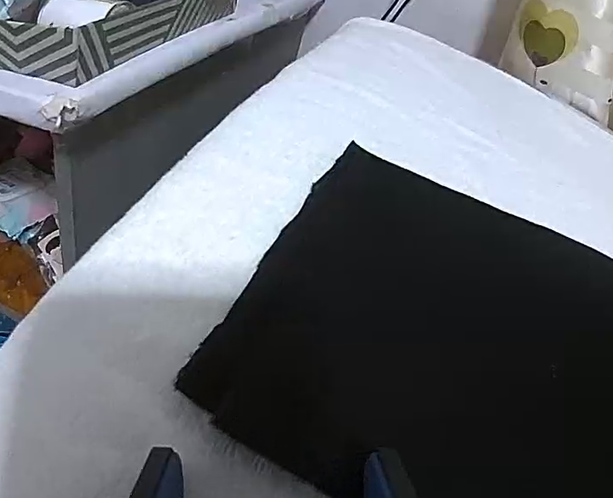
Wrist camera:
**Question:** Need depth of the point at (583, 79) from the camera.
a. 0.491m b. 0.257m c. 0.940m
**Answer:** a.

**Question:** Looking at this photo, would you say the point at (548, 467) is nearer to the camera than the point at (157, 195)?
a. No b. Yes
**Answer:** b.

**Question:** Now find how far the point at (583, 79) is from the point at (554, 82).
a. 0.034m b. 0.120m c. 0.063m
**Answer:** a.

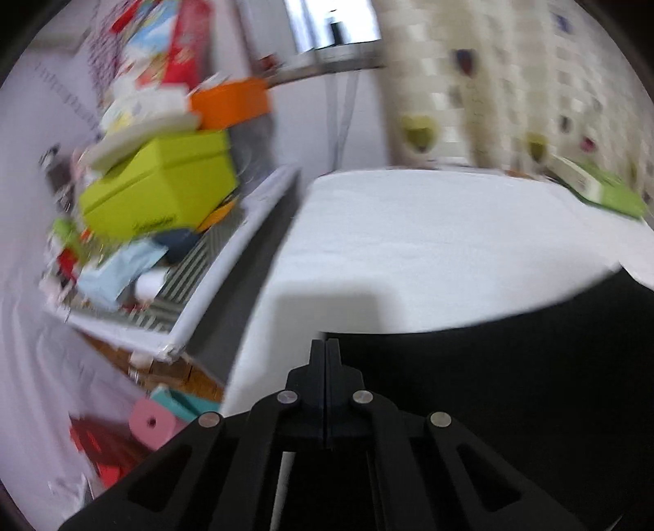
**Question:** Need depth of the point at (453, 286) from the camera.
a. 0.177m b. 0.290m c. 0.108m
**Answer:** a.

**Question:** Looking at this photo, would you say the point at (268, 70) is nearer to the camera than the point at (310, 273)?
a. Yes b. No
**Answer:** b.

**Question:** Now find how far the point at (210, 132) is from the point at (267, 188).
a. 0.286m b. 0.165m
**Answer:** b.

